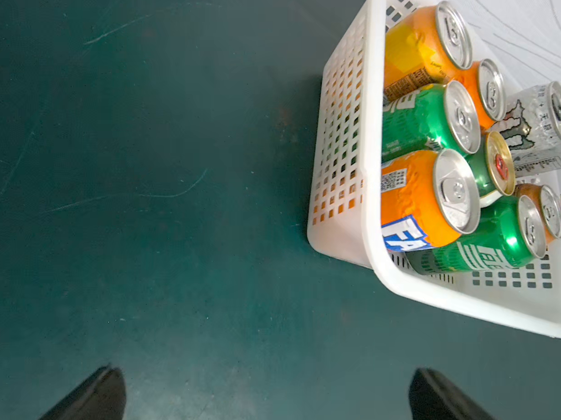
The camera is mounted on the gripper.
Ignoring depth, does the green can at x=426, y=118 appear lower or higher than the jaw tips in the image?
In the image, the green can at x=426, y=118 appears higher than the jaw tips.
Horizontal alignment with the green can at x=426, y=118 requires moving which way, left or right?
Should be right.
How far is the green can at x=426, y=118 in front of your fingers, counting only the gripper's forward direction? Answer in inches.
6.5 inches from the fingertips.
